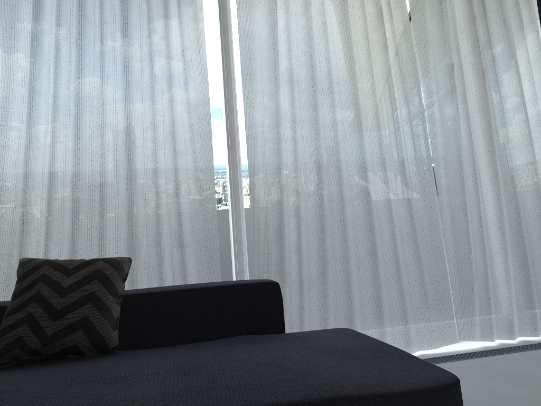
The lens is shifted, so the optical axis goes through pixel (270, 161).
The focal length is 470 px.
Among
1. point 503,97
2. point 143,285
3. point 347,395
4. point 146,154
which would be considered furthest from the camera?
point 503,97

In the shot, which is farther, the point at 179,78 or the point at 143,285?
the point at 179,78

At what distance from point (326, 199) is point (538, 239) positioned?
135 cm

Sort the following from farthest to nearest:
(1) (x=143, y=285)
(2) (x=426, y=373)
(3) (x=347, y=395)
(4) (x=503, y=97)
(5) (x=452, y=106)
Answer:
(4) (x=503, y=97) → (5) (x=452, y=106) → (1) (x=143, y=285) → (2) (x=426, y=373) → (3) (x=347, y=395)

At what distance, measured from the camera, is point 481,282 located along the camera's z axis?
8.88 feet

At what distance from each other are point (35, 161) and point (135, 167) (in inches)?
19.6

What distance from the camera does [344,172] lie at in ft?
8.84

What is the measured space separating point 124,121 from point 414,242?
5.70 ft

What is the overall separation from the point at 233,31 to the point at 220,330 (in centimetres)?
186

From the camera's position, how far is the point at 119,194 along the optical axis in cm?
249

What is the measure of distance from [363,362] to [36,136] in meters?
1.96

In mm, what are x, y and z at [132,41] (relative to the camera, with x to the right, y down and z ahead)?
(-773, -673, 2623)

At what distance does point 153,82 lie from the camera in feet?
8.51

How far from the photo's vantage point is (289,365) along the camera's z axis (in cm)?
124

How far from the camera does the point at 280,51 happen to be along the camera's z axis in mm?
2784

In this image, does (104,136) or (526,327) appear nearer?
(104,136)

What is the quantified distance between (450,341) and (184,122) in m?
1.92

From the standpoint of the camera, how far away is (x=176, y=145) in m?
2.52

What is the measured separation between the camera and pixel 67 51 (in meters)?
2.60

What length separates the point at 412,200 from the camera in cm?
273

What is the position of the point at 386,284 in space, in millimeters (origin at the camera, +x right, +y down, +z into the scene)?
(653, 688, 2616)

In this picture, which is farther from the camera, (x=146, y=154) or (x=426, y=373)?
(x=146, y=154)

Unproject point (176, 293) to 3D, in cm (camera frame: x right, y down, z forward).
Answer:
(-36, 51, 180)
